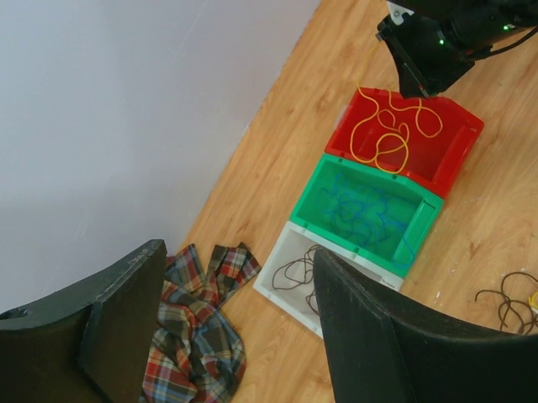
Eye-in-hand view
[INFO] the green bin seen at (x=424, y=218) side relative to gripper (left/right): right
